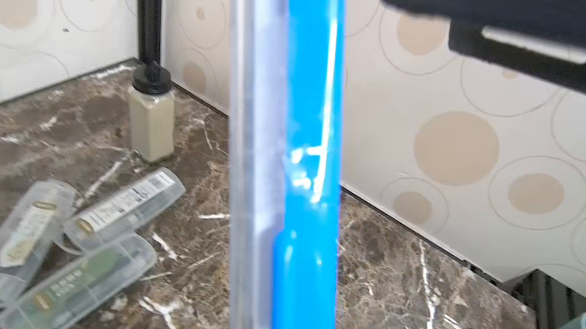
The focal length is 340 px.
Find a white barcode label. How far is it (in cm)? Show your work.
Position in the image: (126, 200)
Edge pixels: (81, 227), (170, 177)
Span in the image = sqrt((170 - 81)^2 + (227 - 177)^2) = 102 px
Physical span ≈ 10.6 cm
Depth = focal length * physical span / span in the image = 340 * 10.6 / 102 = 35.3 cm
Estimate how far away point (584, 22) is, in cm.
7.3
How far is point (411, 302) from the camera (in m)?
0.40
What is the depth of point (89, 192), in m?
0.39
